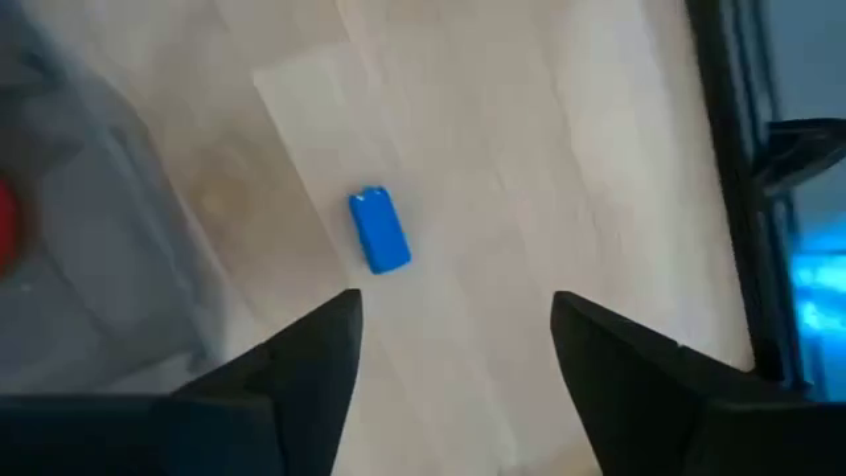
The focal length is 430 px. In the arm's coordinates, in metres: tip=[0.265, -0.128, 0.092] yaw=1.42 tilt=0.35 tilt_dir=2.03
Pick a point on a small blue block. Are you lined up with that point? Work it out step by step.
Small blue block: pixel (378, 230)
Going straight down, the gripper lands at: (385, 245)
Error right in the picture ≈ -0.003 m
Error up in the picture ≈ 0.007 m
Picture right, in the arm's axes = (cos(yaw), sin(yaw)) = (cos(1.42), sin(1.42)) = (0.150, 0.989)
Picture up, in the arm's axes = (-sin(yaw), cos(yaw)) = (-0.989, 0.150)
Move = error right · picture right + error up · picture up = -0.003 · (0.150, 0.989) + 0.007 · (-0.989, 0.150) = (-0.007, -0.002) m
Goal = tip + move = (0.265, -0.128) + (-0.007, -0.002) = (0.258, -0.130) m
Length of the move = √((-0.007)² + (-0.002)²) = 0.007 m
Lined up (within 0.02 m)? 0.007 < 0.02, so yes
